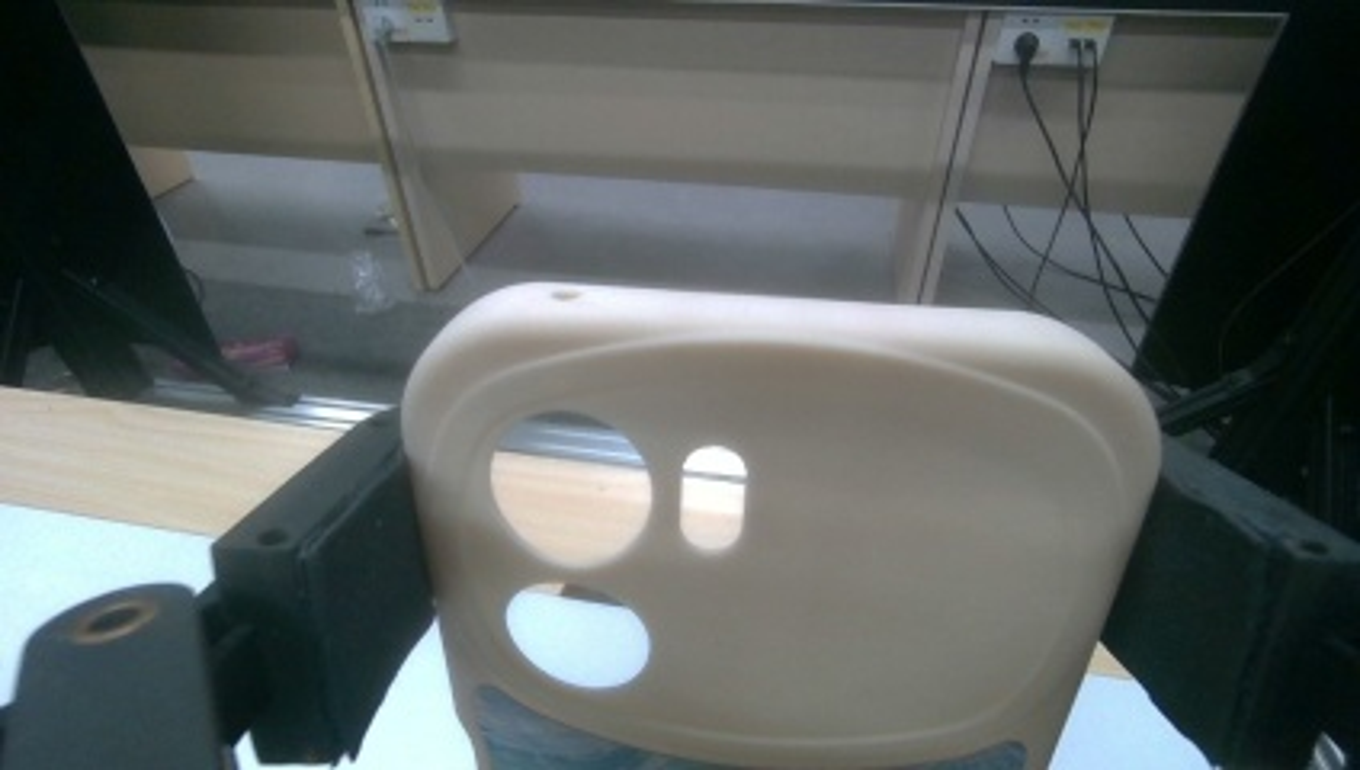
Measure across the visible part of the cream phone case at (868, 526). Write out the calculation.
True size ≈ 7.9 cm
Edge pixels: (425, 526), (1137, 526)
Size in pixels = 1137 - 425 = 712 px
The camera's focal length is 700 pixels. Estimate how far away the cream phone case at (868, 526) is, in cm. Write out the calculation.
Distance = focal length · true size / size in pixels = 700 · 7.9 / 712 = 7.8 cm
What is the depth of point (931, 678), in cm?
8.0
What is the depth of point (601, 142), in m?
1.487
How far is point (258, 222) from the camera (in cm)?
211.4
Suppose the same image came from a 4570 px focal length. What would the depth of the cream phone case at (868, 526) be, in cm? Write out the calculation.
Distance = focal length · true size / size in pixels = 4570 · 7.9 / 712 = 50.7 cm
